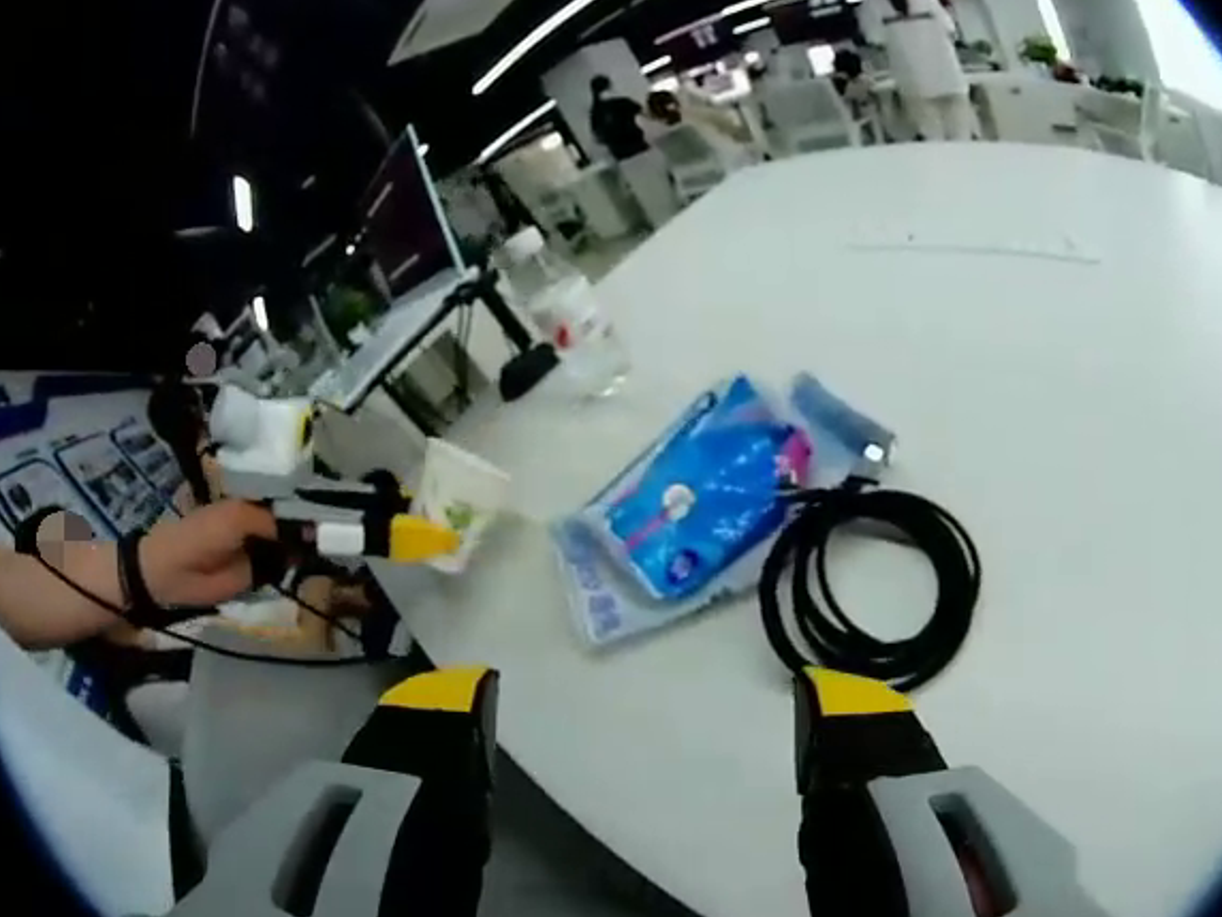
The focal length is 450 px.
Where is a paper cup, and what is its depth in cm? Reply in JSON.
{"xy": [464, 490], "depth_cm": 29.3}
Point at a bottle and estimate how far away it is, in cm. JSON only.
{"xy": [554, 289], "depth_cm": 36.8}
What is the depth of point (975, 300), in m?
0.291
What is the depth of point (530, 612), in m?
0.294
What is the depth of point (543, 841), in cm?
17.1
